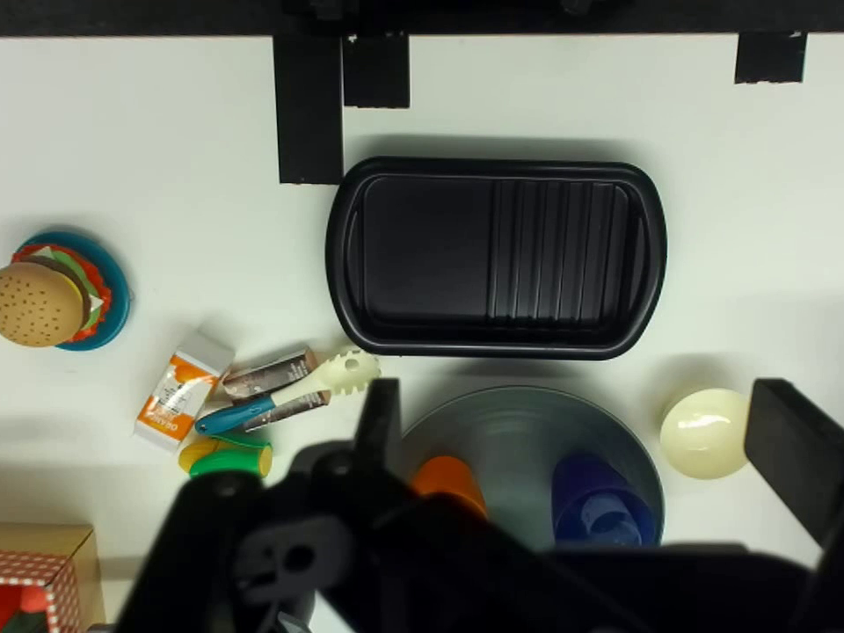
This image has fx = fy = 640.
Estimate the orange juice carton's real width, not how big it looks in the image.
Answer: 3.7 centimetres.
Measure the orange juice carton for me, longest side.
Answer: 9.3 centimetres.
